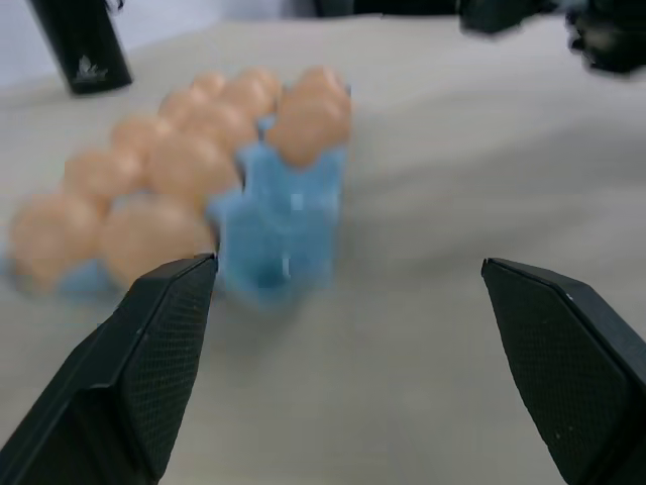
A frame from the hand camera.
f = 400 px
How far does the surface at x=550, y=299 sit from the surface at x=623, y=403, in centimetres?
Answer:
2.0 cm
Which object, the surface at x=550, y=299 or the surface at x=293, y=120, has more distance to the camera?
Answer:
the surface at x=293, y=120
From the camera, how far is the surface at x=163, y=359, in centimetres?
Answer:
6.9 cm
